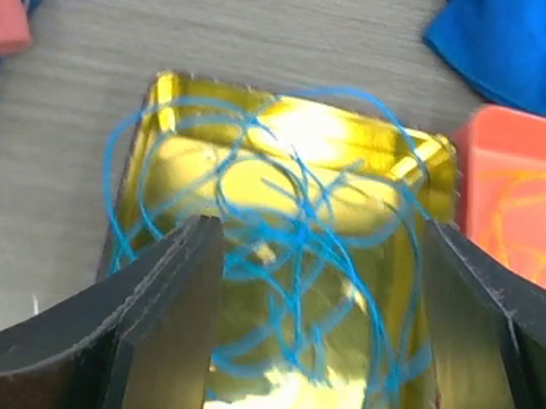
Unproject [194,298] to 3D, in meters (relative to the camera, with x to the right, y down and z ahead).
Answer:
(-0.015, 0.018, 0.122)

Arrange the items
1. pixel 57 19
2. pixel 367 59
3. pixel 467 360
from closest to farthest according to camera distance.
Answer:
1. pixel 467 360
2. pixel 57 19
3. pixel 367 59

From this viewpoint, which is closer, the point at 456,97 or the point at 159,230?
the point at 159,230

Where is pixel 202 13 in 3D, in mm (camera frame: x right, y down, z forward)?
(-43, -119, 385)

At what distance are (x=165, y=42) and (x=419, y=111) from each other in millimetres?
164

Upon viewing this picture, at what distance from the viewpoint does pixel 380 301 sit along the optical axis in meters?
0.357

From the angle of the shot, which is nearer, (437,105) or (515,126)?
(515,126)

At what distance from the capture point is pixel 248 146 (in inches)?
14.36

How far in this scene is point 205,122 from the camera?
14.02 inches

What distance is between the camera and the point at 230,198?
359mm

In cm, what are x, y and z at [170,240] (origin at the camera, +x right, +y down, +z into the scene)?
(-2.0, 0.7, 12.9)

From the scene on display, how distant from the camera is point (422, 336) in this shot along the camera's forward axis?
352 mm

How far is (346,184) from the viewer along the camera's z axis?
37.1 centimetres

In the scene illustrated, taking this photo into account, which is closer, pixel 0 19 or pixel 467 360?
pixel 467 360

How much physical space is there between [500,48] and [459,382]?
31.9 cm

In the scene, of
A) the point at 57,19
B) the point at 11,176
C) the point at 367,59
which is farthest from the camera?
the point at 367,59

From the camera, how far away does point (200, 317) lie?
129 millimetres

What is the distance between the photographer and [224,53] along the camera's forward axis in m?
0.382

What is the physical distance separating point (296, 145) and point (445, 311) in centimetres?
25.5

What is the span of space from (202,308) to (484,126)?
0.901 ft

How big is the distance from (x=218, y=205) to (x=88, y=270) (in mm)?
76

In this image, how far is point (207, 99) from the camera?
0.336 m

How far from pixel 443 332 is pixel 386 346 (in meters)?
0.240
